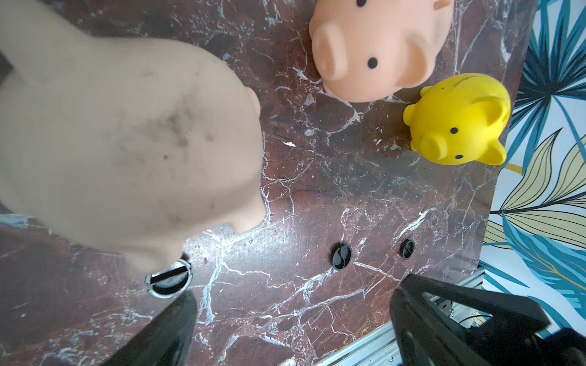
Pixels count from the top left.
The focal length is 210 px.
**Question:** If depth keying removed only the more distant of the yellow piggy bank seen at (458, 117) and the peach rounded plastic piggy bank seen at (379, 41), would the peach rounded plastic piggy bank seen at (379, 41) disappear from the picture?
**Answer:** No

**Question:** Which is safer from a crop that removes the top part of the photo, the yellow piggy bank seen at (458, 117) or the peach rounded plastic piggy bank seen at (379, 41)?
**Answer:** The yellow piggy bank

**Question:** A robot reported the peach rounded plastic piggy bank seen at (379, 41) as the less distant object compared with the yellow piggy bank seen at (458, 117). Was that report accurate?
**Answer:** Yes

